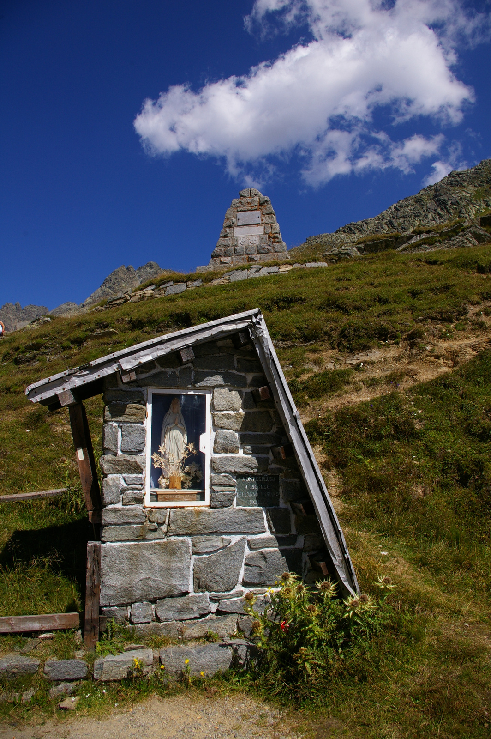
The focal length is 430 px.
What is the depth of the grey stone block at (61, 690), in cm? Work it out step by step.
Opposite edges: (49, 691), (76, 686)
Actual size ~ 26.1 cm
Size in the image = sqrt((76 - 49)**2 + (691 - 686)**2) = 27 px
Depth = focal length * actual size / size in the image = 430 * 26.1 / 27 = 415.7 cm
